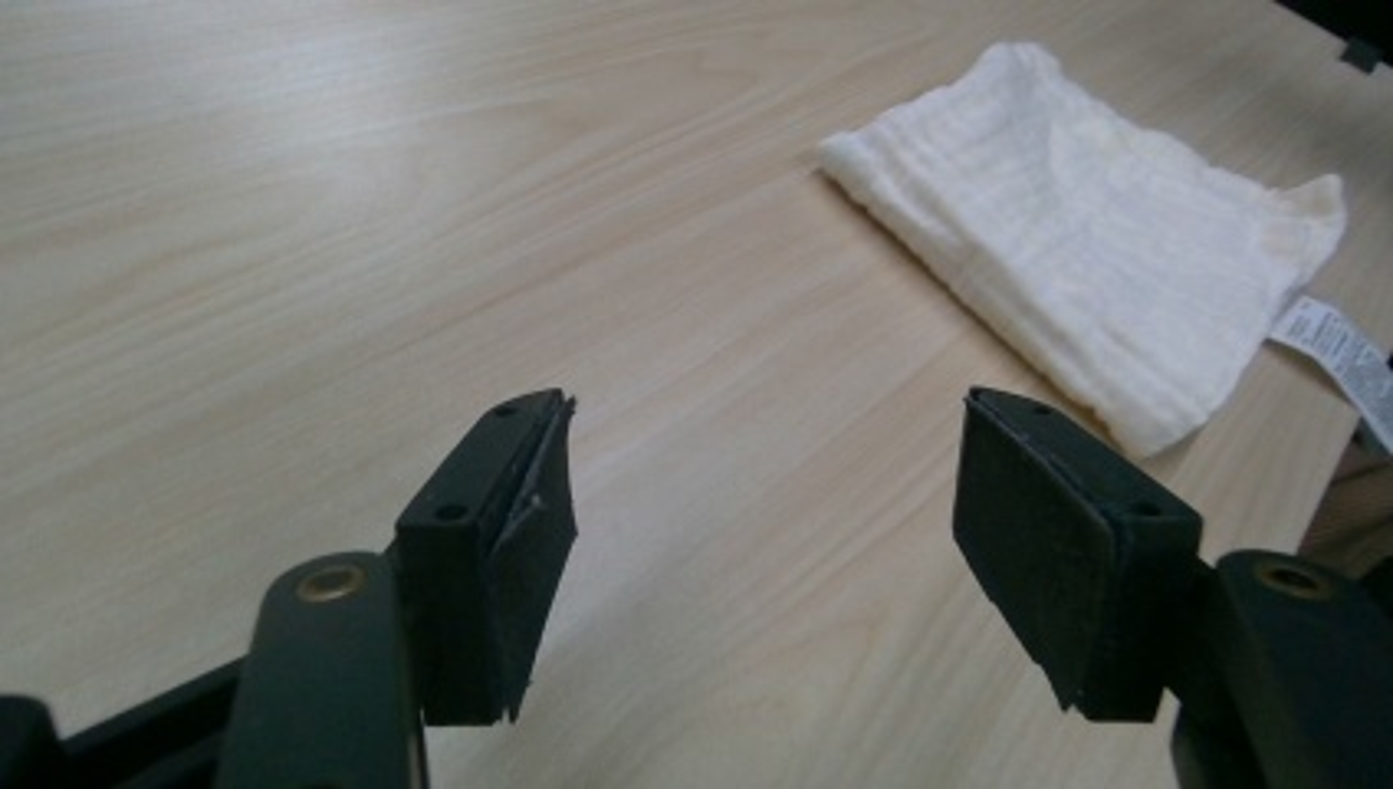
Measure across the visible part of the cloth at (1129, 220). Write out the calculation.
True span ≈ 12.7 cm
Edges: (971, 74), (1260, 342)
Apparent span = √((1260 - 971)² + (342 - 74)²) = 394 px
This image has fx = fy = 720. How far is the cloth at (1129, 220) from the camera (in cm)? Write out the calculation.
Depth = focal length × true span / apparent span = 720 × 12.7 / 394 = 23.2 cm
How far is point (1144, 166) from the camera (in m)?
0.275
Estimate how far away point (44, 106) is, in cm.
19.3
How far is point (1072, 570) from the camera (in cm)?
7.2
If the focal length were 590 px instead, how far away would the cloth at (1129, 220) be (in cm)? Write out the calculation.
Depth = focal length × true span / apparent span = 590 × 12.7 / 394 = 19.0 cm
